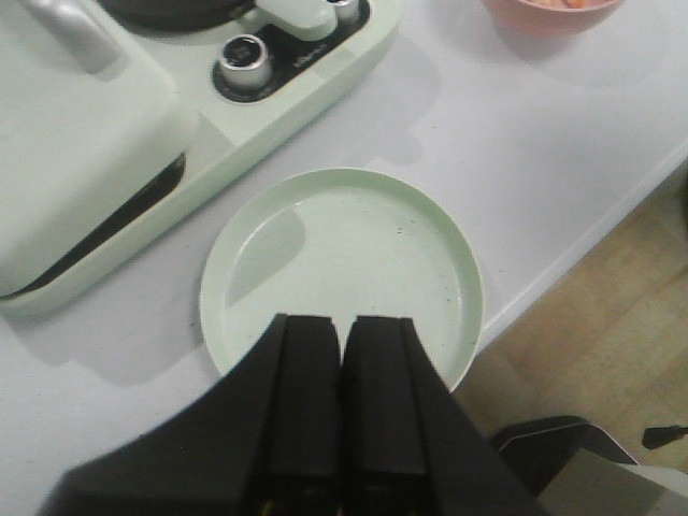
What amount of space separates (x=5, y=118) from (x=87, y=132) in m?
0.050

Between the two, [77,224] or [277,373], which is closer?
[277,373]

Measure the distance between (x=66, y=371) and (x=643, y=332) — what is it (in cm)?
114.0

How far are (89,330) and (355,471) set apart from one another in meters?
0.337

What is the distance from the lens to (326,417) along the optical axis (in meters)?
0.082

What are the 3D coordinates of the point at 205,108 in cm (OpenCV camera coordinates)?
(-9.5, -8.6, 36.1)

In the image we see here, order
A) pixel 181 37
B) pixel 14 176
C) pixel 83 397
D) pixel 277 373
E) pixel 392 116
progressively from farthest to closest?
pixel 392 116, pixel 181 37, pixel 83 397, pixel 14 176, pixel 277 373

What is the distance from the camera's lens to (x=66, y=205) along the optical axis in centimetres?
28.4

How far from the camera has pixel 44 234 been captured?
0.284m

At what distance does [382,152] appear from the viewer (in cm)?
41.4

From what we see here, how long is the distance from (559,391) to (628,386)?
5.55 inches

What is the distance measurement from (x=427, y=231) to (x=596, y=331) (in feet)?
3.026

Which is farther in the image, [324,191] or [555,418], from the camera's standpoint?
[555,418]

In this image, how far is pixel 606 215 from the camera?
386 millimetres

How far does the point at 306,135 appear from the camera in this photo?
420 millimetres

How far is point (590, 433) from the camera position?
2.962ft

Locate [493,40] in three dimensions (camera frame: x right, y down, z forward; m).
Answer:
(0.129, -0.167, 0.458)

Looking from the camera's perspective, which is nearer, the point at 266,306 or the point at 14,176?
the point at 14,176

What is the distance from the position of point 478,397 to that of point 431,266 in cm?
81.1

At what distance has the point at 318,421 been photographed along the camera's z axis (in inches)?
3.19

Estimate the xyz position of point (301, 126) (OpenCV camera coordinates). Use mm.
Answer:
(-32, -80, 391)

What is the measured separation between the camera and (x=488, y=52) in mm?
453

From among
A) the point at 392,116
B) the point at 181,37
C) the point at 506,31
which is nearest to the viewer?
the point at 181,37
